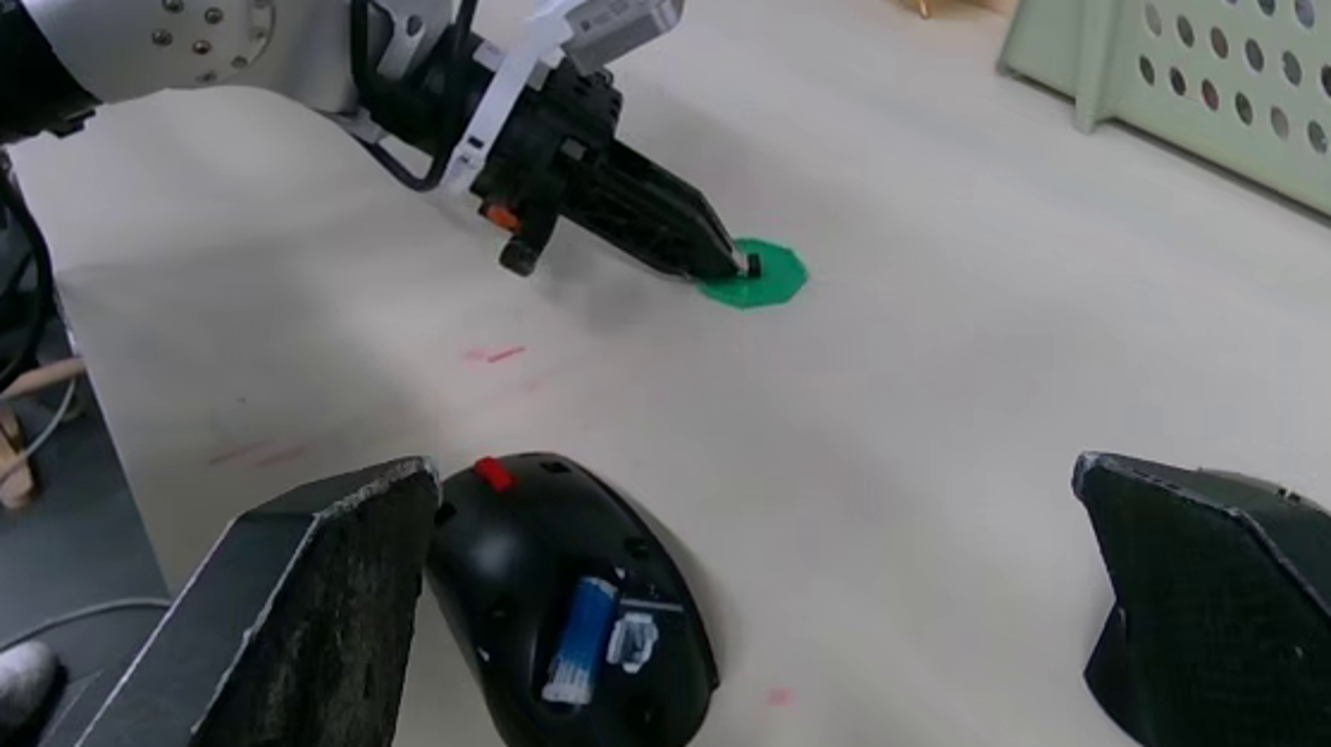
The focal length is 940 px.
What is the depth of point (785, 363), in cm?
34.3
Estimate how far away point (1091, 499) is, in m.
0.100
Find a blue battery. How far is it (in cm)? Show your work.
Location: (585, 638)
Endpoints: (564, 705), (601, 579)
Span in the image = √((601 - 564)² + (705 - 579)²) = 131 px
Real span ≈ 3.2 cm
Distance = focal length · real span / span in the image = 940 · 3.2 / 131 = 23.0 cm
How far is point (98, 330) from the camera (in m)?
0.368
